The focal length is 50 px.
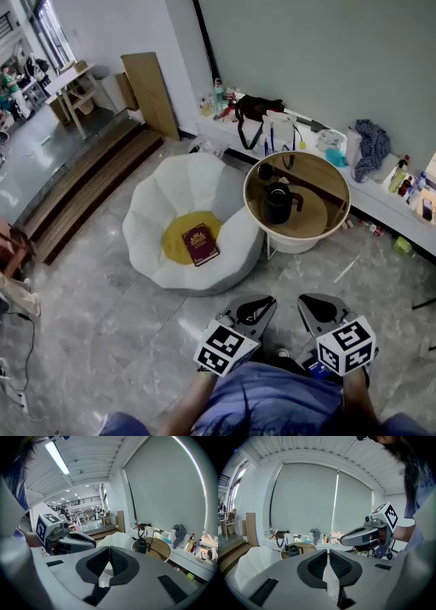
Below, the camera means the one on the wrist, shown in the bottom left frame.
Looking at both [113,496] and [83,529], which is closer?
[113,496]

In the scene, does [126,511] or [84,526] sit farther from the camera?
[84,526]

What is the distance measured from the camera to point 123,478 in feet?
4.621

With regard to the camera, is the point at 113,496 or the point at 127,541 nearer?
the point at 127,541

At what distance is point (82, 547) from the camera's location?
0.385 ft

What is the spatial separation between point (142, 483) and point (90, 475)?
85.44 inches

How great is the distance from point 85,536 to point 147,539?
1187mm

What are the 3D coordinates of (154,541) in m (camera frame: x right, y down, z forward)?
(0.914, 0.399, 0.825)

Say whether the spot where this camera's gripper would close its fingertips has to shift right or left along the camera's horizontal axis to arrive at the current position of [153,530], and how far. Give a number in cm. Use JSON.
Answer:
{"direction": "right", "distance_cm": 92.2}

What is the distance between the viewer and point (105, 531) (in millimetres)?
2349

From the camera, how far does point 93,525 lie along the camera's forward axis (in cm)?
349.6

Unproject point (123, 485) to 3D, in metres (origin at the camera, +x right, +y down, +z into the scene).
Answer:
(0.446, -1.164, 1.458)

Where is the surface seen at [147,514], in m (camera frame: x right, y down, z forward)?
(0.969, -0.174, 1.145)

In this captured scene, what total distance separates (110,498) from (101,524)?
1.698m

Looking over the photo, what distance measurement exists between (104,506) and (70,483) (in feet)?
12.277

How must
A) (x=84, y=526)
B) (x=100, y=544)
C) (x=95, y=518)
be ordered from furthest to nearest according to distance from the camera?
1. (x=95, y=518)
2. (x=84, y=526)
3. (x=100, y=544)

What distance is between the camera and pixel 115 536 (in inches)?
49.52

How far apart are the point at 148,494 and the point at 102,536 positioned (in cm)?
205.5

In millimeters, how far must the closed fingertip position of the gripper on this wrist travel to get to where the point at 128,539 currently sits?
1054

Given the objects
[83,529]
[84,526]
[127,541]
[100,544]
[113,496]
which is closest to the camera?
[127,541]

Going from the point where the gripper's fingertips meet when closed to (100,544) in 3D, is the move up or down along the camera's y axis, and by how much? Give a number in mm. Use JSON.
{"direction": "down", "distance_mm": 503}

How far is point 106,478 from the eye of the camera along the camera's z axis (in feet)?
7.158

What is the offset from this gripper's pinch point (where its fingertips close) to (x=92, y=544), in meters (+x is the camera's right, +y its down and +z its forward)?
(-0.040, 0.009, 0.023)

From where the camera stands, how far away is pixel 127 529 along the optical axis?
6.170 feet

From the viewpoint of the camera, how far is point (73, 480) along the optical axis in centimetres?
174.3

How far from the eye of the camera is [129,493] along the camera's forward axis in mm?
1506

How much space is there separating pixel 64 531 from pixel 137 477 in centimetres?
177.3
